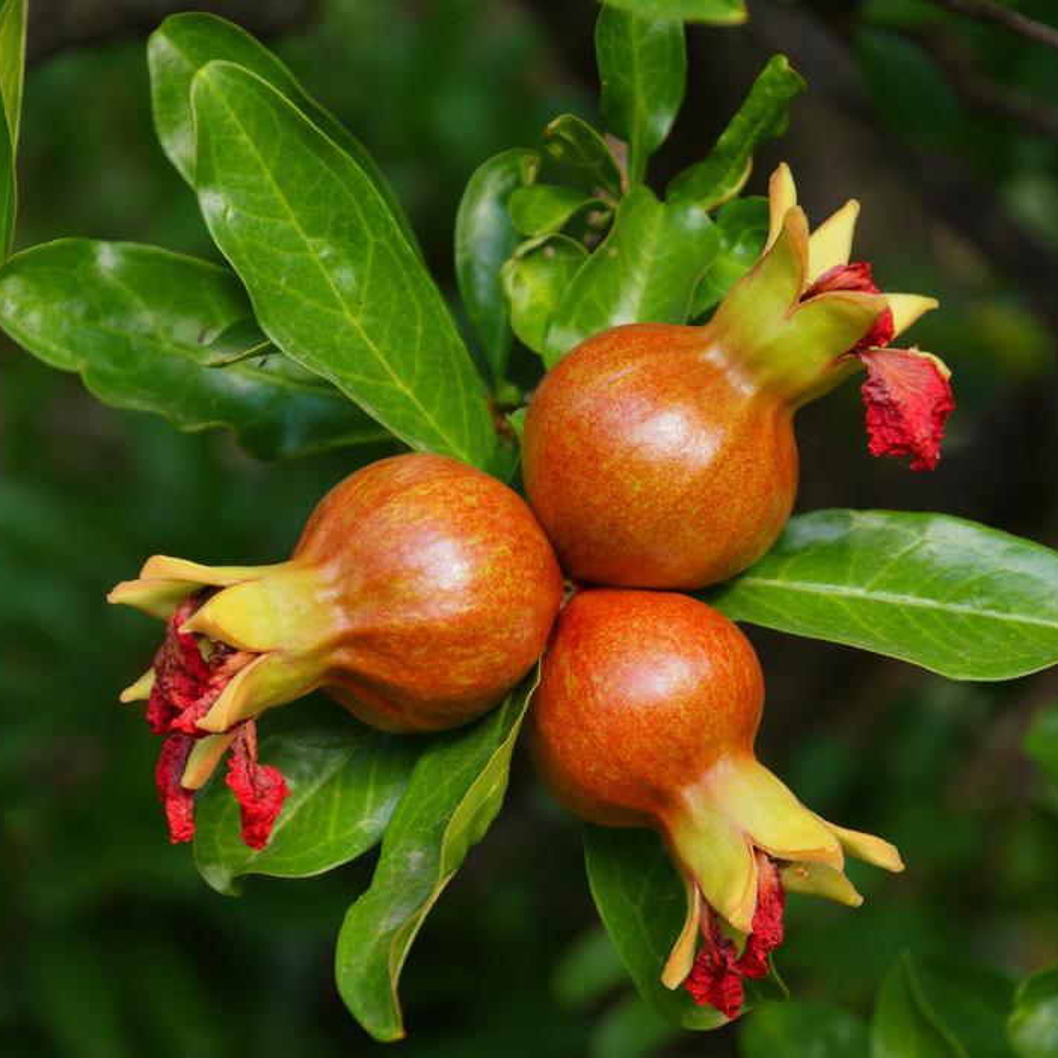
Relative to the camera, the fruit crown at <835, 331> sits at a depth of 0.308 m.
Lengthwise, the pomegranate at <344, 625> comes in at around 0.052 m.
The estimate for the length of the fruit crown at <835, 331> is 0.040 m.
Looking through the camera, the green leaf at <933, 593> is about 0.322 m away.
The Euclidean distance from the fruit crown at <835, 331> to the pomegranate at <344, 625> measures 0.070 m.
